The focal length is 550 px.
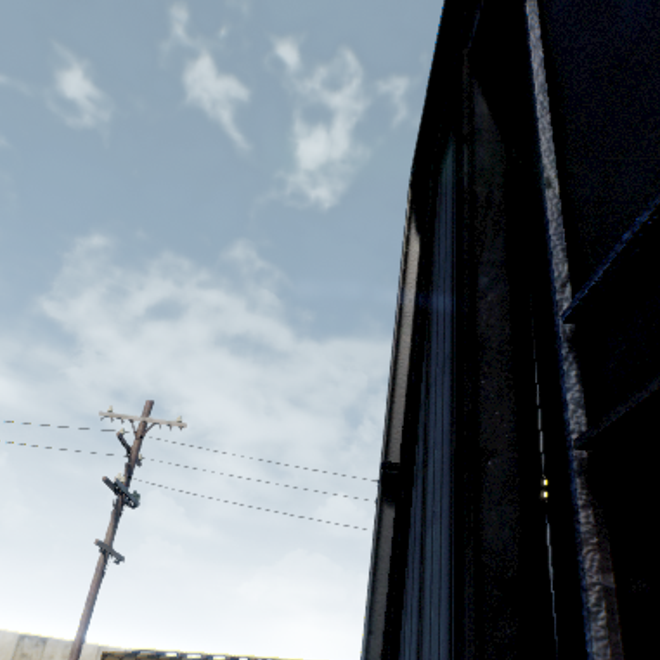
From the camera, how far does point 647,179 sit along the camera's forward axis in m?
2.47

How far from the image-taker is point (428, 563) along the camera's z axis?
588cm

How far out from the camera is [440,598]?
5199 millimetres

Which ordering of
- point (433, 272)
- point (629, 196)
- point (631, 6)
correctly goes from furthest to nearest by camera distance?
point (433, 272)
point (631, 6)
point (629, 196)

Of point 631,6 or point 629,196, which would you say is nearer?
point 629,196

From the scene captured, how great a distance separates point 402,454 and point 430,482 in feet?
5.36

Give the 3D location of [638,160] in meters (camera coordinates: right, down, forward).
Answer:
(1.35, -0.73, 2.57)

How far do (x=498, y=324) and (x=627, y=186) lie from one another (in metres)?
2.80

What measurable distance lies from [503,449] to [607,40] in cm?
297

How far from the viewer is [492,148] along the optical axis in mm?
6667

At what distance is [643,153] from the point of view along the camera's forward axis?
253cm

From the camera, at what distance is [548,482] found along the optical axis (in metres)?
4.42

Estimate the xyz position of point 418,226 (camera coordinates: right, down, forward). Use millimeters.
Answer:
(1434, -1664, 9355)

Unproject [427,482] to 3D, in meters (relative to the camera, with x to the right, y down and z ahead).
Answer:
(1.15, 1.85, 6.57)

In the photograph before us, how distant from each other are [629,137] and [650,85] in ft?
0.71

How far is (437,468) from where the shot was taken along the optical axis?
6.15 meters

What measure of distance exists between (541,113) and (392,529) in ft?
19.1

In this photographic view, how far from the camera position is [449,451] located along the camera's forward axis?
5.73m

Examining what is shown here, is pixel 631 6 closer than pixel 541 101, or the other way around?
pixel 631 6

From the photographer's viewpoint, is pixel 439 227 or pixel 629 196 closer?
pixel 629 196

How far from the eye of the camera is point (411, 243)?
924cm

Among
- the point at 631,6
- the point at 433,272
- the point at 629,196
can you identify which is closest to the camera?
the point at 629,196

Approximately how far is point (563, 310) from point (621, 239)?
0.54 m
